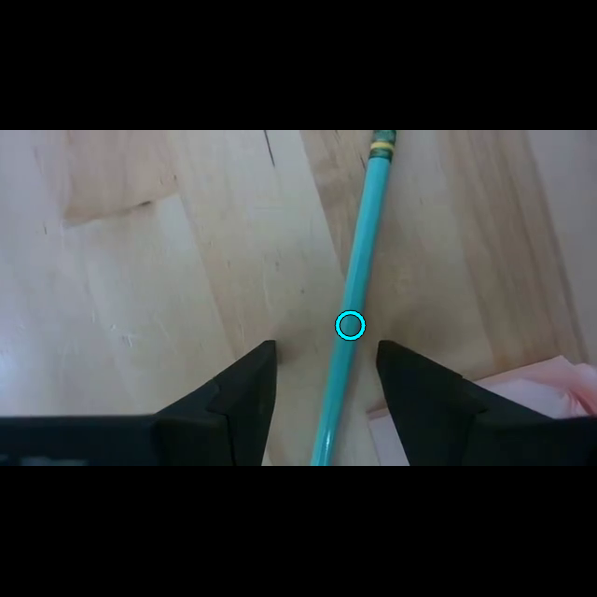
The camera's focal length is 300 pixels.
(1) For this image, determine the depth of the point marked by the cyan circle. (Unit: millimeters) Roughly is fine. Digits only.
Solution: 95
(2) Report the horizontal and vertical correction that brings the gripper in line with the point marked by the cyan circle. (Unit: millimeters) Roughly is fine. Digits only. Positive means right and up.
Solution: 5, 15
